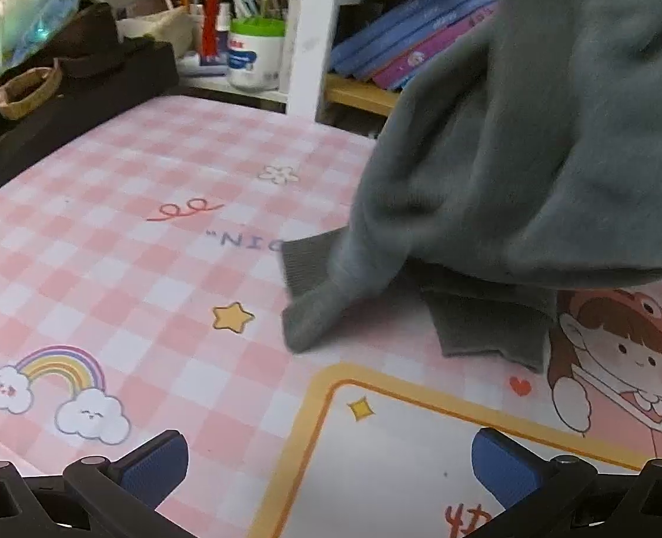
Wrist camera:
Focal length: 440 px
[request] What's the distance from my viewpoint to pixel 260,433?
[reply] 8.2 inches from the camera.
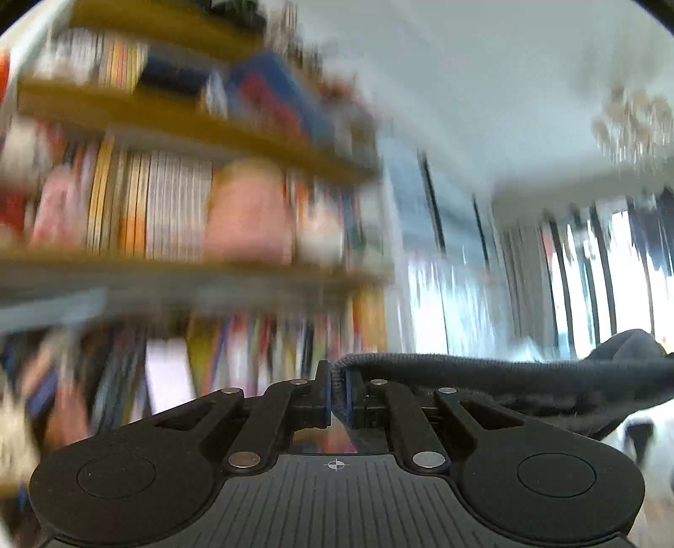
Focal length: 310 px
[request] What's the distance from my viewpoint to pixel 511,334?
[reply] 112.6 inches from the camera.
